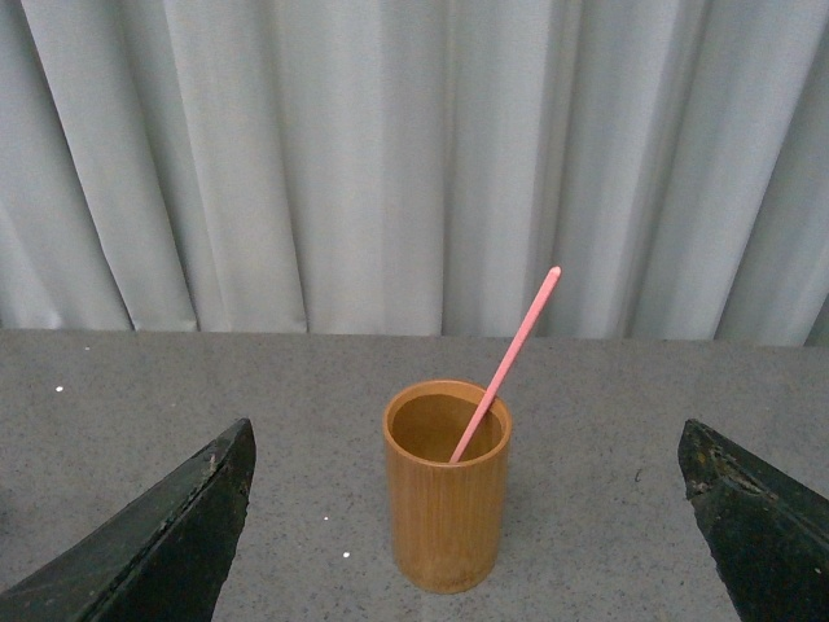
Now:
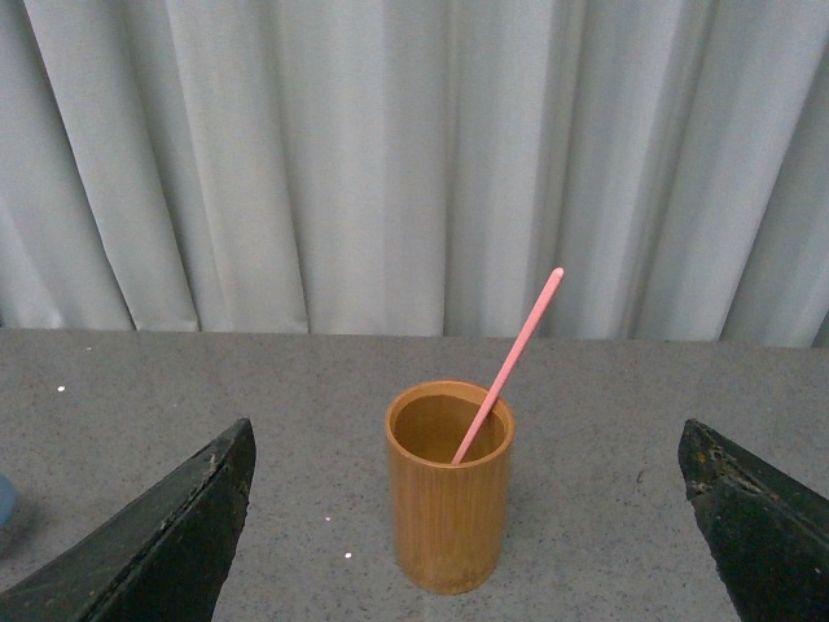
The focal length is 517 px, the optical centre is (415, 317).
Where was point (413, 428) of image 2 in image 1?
[411, 427]
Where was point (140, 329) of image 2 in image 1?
[139, 330]
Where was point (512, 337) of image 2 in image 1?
[510, 336]
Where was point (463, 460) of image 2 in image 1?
[460, 459]
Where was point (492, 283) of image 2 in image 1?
[491, 282]
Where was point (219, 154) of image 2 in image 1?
[217, 155]
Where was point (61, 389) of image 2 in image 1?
[59, 389]
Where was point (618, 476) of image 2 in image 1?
[616, 475]
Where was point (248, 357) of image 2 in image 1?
[246, 357]
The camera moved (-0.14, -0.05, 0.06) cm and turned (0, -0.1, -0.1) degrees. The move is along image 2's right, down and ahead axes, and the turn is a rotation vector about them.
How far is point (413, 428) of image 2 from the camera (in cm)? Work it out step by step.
Match in image 1: (411, 427)
Lens distortion: small
Corrected for the turn = (411, 427) rotated by (0, 0.1, 0.1) degrees = (412, 427)
Disparity in x = 412 - 413 = -1 px, too small to triangulate
Depth ≈ 36.2 cm
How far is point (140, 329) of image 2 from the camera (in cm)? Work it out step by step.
Match in image 1: (139, 330)
Lens distortion: small
Corrected for the turn = (139, 330) rotated by (0, 0.1, 0.1) degrees = (140, 330)
Disparity in y = 330 - 329 = 1 px, too small to triangulate
Depth ≈ 65.6 cm
